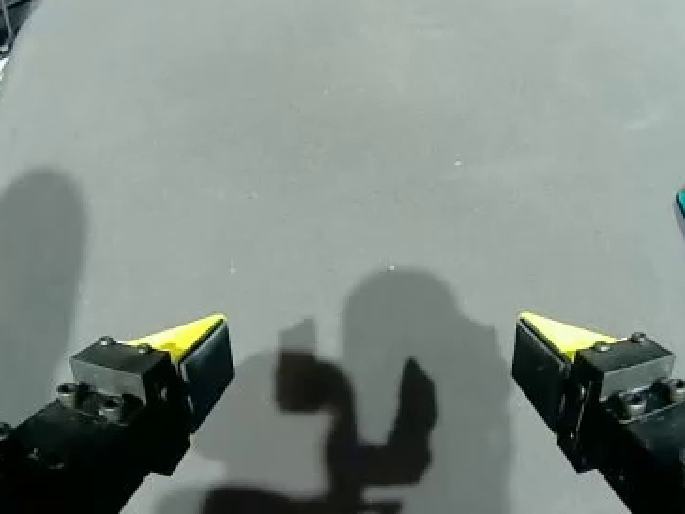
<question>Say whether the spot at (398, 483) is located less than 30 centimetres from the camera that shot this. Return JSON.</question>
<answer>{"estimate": true}</answer>
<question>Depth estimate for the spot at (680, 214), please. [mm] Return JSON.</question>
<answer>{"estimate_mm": 253}</answer>
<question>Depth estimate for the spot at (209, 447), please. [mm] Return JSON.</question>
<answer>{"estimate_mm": 217}</answer>
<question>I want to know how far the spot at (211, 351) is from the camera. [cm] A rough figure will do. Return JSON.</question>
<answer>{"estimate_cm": 10}</answer>
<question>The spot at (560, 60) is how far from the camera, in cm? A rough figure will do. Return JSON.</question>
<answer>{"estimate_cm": 29}</answer>
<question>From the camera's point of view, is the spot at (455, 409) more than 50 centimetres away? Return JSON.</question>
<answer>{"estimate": false}</answer>
